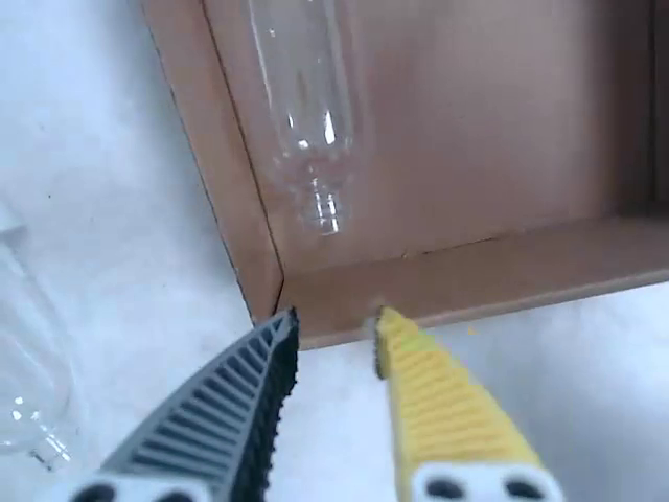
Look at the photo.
* **the bottle at (x=298, y=105) distance from lens (cm):** 18.7
* **deeper of pixel (x=183, y=277) and pixel (x=164, y=413):** pixel (x=183, y=277)
* **estimated depth of pixel (x=629, y=390) (cm):** 22.2
